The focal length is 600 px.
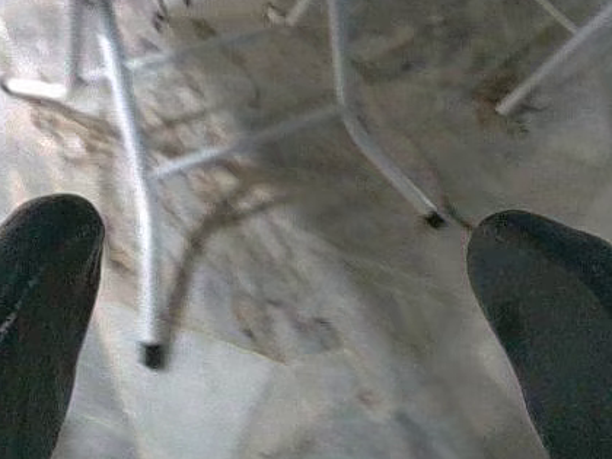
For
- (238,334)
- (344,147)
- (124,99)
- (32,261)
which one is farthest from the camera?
(344,147)

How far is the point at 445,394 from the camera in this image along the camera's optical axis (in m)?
0.833

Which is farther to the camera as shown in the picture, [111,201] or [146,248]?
[111,201]

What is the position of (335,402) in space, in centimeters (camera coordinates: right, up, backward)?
(3.8, -22.5, -79.7)

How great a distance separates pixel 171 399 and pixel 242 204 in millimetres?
314

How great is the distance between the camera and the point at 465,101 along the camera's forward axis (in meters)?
1.138

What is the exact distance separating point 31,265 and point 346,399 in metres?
0.767

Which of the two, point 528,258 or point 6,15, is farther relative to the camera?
point 6,15

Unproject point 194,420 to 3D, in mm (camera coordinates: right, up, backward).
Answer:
(-140, -239, -753)

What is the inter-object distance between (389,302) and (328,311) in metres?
0.093

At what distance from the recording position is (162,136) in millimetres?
973

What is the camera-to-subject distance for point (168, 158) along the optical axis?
95.1cm

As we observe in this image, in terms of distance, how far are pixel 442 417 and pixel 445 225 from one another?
29.8cm

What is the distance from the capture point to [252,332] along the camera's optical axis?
82.4 centimetres

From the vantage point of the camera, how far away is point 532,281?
0.087 metres

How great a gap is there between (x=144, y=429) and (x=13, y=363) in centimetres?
73.1

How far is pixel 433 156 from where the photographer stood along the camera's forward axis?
1043 millimetres

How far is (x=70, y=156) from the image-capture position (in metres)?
0.931

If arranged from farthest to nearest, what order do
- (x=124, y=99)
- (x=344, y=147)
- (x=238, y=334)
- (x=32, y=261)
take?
(x=344, y=147) > (x=238, y=334) > (x=124, y=99) > (x=32, y=261)

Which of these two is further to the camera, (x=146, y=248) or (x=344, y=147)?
(x=344, y=147)

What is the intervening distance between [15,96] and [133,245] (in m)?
0.374

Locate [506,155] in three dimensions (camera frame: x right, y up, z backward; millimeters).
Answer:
(352, 132, -1075)

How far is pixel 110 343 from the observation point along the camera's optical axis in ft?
2.574
